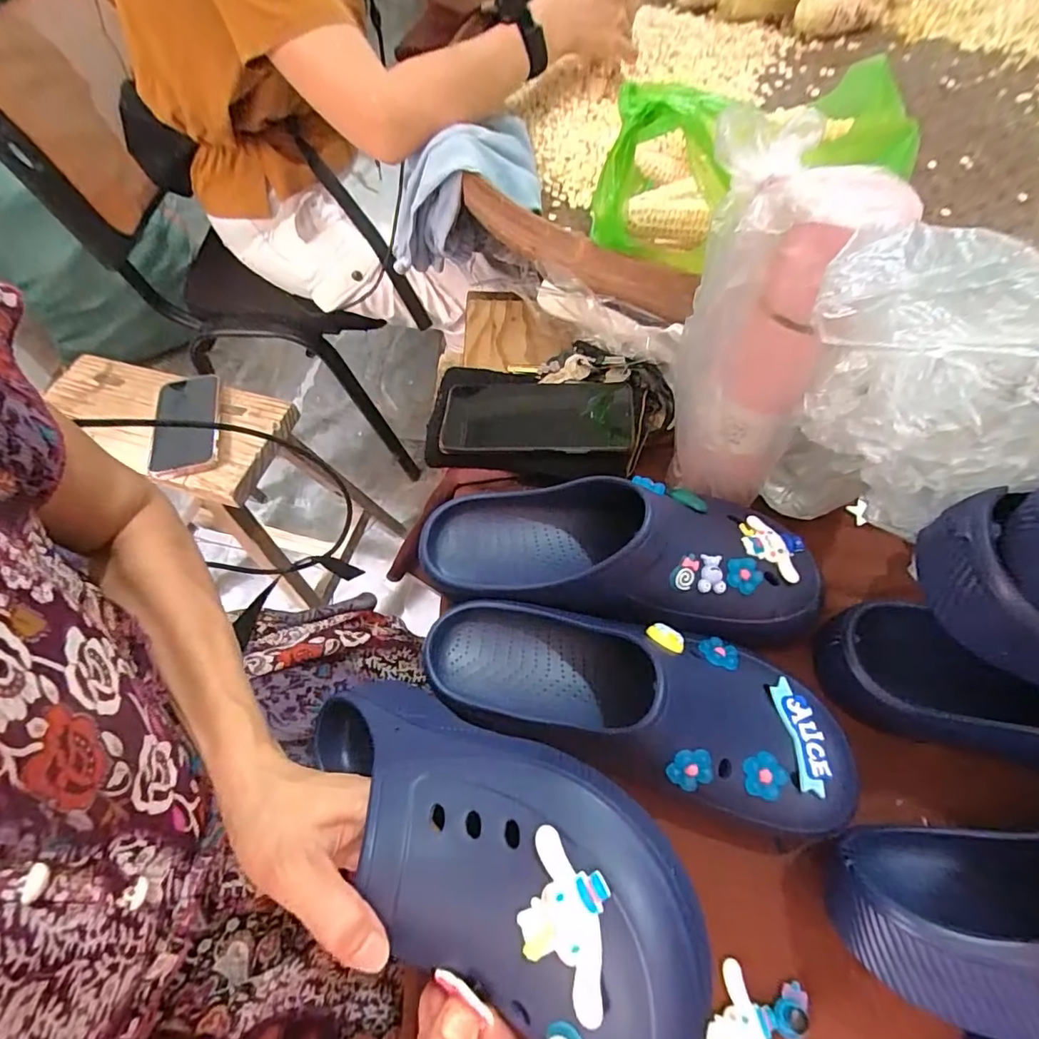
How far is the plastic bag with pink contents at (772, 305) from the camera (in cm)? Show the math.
Edges: (812, 111), (737, 504)
Physical span ~ 27.2 cm
Span in the image = sqrt((812 - 737)**2 + (504 - 111)**2) = 400 px
Focal length ~ 520 px
Distance from the camera = focal length * physical span / span in the image = 520 * 27.2 / 400 = 35.4 cm
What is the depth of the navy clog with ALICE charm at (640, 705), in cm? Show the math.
Edges: (430, 628), (858, 787)
Physical span ~ 29.7 cm
Span in the image = sqrt((858 - 430)**2 + (787 - 628)**2) = 457 px
Distance from the camera = focal length * physical span / span in the image = 520 * 29.7 / 457 = 33.8 cm
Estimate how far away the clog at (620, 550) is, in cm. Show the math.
Edges: (425, 525), (823, 583)
Physical span ~ 28.9 cm
Span in the image = sqrt((823 - 425)**2 + (583 - 525)**2) = 402 px
Distance from the camera = focal length * physical span / span in the image = 520 * 28.9 / 402 = 37.4 cm
